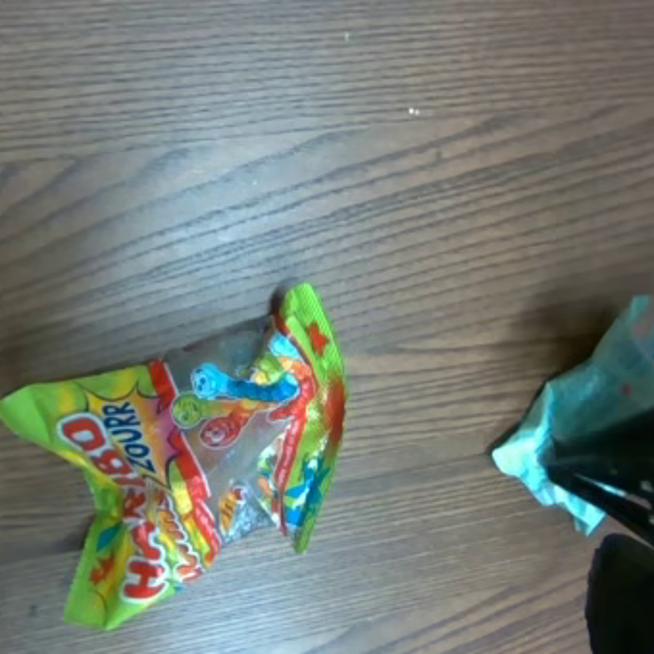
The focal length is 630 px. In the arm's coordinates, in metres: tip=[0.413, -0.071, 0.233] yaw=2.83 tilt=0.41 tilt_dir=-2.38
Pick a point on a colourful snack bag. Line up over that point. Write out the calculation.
Colourful snack bag: pixel (199, 433)
Where the gripper would land: (162, 376)
Error right in the picture ≈ 0.017 m
Error up in the picture ≈ -0.025 m
Picture right, in the arm's axes = (cos(yaw), sin(yaw)) = (cos(2.83), sin(2.83)) = (-0.952, 0.307)
Picture up, in the arm's axes = (-sin(yaw), cos(yaw)) = (-0.307, -0.952)
Move = error right · picture right + error up · picture up = 0.017 · (-0.952, 0.307) + (-0.025) · (-0.307, -0.952) = (-0.009, 0.029) m
New position = tip + move = (0.413, -0.071) + (-0.009, 0.029) = (0.404, -0.042) m
Distance to move = √((-0.009)² + 0.029²) = 0.030 m
Lined up before moving (within 0.02 m)? 0.030 ≥ 0.02, so no
